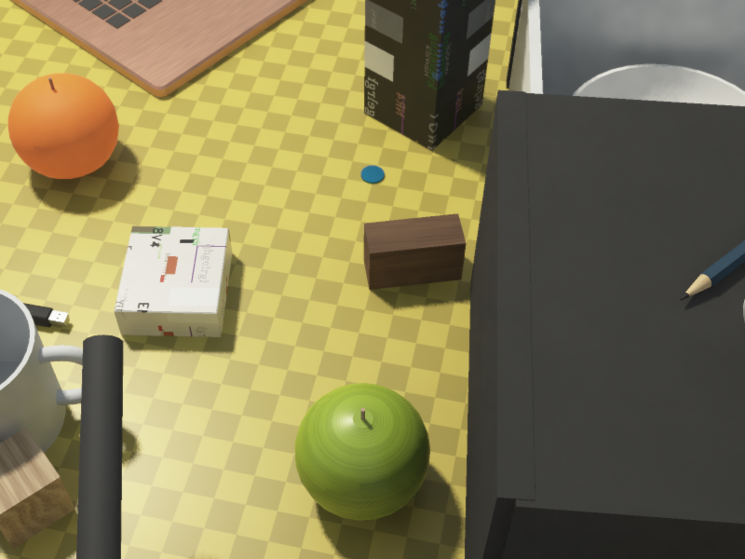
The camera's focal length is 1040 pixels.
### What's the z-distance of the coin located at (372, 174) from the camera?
About 0.836 m

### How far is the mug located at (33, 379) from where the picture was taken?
About 0.633 m

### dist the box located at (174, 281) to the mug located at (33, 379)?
About 0.133 m

